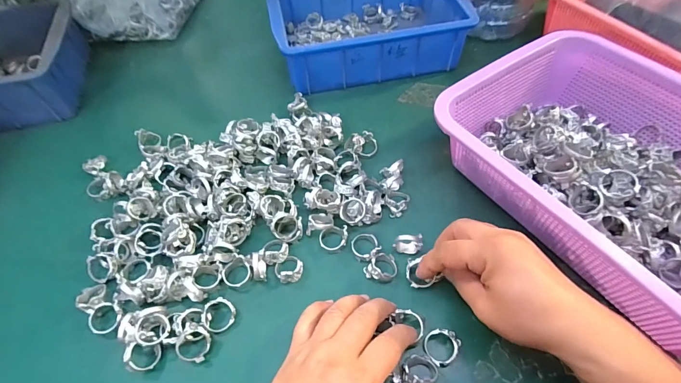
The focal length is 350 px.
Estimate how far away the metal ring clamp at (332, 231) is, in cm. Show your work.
Endpoints: (318, 237), (347, 237)
Actual size ≈ 2.7 cm
Size in the image = 347 − 318 = 29 px
Distance = focal length × actual size ÷ size in the image = 350 × 2.7 ÷ 29 = 32.6 cm
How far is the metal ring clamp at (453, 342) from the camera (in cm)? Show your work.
Endpoints: (442, 328), (442, 367)
Actual size ≈ 3.0 cm
Size in the image = 367 − 328 = 39 px
Distance = focal length × actual size ÷ size in the image = 350 × 3.0 ÷ 39 = 26.9 cm
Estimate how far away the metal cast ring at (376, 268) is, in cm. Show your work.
Endpoints: (369, 260), (397, 272)
Actual size ≈ 2.7 cm
Size in the image = √((397 − 369)² + (272 − 260)²) = 30 px
Distance = focal length × actual size ÷ size in the image = 350 × 2.7 ÷ 30 = 31.5 cm
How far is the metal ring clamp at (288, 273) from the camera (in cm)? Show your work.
Endpoints: (274, 269), (303, 269)
Actual size ≈ 2.6 cm
Size in the image = 303 − 274 = 29 px
Distance = focal length × actual size ÷ size in the image = 350 × 2.6 ÷ 29 = 31.4 cm
